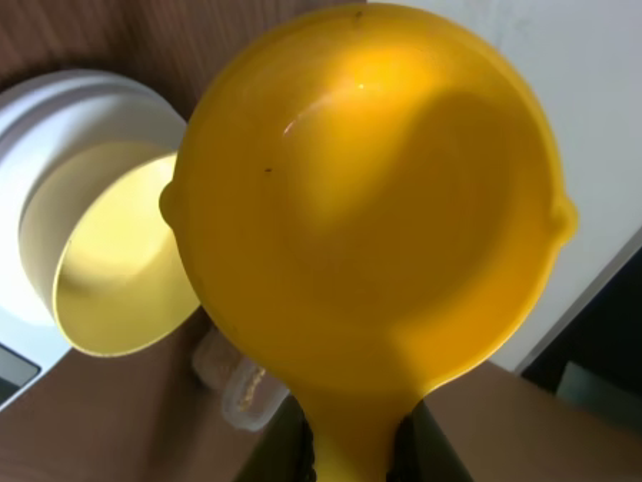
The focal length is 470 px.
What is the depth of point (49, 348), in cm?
28.9
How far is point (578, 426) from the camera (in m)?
0.910
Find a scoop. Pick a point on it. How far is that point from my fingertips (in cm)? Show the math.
Where the fingertips would meet: at (353, 422), depth ≈ 9.5 cm
Scoop: at (369, 200), depth ≈ 9.6 cm
Forward = object depth - fingertip depth = 9.6 - 9.5 = 0.1 cm
Right of the fingertips ≈ 0.3 cm
Down from the fingertips ≈ -4.5 cm
Distance = sqrt(forward^2 + right^2 + down^2) = sqrt(0.1^2 + 0.3^2 + (-4.5)^2) = 4.5 cm
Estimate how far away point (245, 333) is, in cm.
8.1
